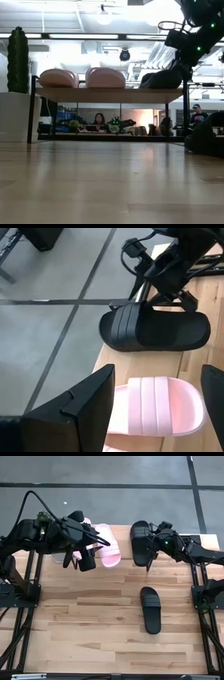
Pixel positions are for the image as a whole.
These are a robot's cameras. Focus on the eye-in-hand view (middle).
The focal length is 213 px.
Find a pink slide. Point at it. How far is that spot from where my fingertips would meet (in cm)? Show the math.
Where the fingertips would meet: at (162, 375), depth: about 11.0 cm
Pink slide: at (157, 405), depth: about 34.2 cm
Forward = object depth - fingertip depth = 34.2 - 11.0 = 23.2 cm
Right of the fingertips: about 1.4 cm
Down from the fingertips: about 8.9 cm
Total distance = sqrt(forward^2 + right^2 + down^2) = sqrt(23.2^2 + 1.4^2 + 8.9^2) = 24.9 cm
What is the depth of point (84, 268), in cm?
259.2
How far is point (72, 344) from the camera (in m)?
2.032
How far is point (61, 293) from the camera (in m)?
2.531
